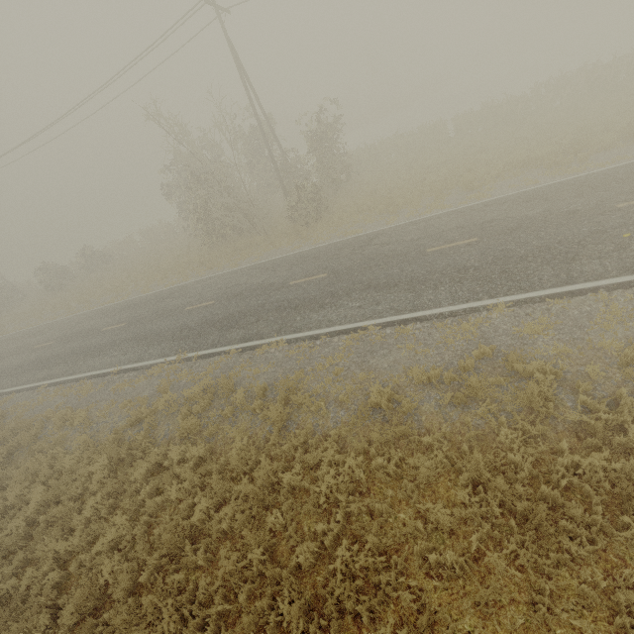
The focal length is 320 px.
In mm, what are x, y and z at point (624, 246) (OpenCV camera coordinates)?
(8483, -1953, 8742)

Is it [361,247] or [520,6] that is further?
[520,6]

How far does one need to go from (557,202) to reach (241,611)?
15109mm

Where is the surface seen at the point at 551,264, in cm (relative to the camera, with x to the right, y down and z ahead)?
(682, -154, 923)

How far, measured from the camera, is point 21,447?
39.1 ft

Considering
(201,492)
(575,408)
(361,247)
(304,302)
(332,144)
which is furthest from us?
(332,144)

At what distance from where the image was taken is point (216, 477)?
23.6ft

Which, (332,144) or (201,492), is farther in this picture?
(332,144)

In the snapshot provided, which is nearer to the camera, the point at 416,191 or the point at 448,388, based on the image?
the point at 448,388

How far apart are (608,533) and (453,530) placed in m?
2.20

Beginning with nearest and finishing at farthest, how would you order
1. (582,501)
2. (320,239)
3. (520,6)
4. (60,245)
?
1. (582,501)
2. (320,239)
3. (520,6)
4. (60,245)

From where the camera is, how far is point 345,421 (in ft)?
25.6

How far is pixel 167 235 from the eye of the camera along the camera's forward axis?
32.3 metres

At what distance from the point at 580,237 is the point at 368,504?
9.90m

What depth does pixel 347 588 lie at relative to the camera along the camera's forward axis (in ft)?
15.5

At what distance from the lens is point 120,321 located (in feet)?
58.7

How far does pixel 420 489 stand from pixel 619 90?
27592 mm

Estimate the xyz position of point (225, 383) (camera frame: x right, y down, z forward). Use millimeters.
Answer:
(-2859, 2086, 9891)

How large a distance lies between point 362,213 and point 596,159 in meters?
10.8

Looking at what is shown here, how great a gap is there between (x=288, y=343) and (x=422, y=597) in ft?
24.7

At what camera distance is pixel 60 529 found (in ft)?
26.5

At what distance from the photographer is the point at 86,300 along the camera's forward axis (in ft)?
80.2
